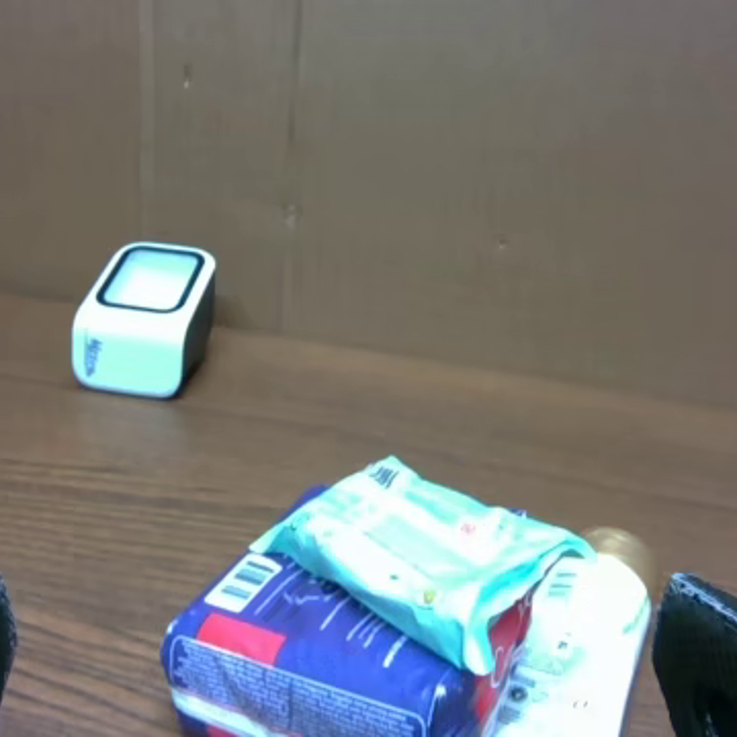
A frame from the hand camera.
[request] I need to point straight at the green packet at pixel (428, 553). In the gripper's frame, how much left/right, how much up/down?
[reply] It's 0.037 m right and 0.100 m down in the gripper's frame.
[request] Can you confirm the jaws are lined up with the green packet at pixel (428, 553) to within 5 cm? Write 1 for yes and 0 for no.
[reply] 0
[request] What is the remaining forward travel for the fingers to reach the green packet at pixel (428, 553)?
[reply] 0.130 m from the fingertips.
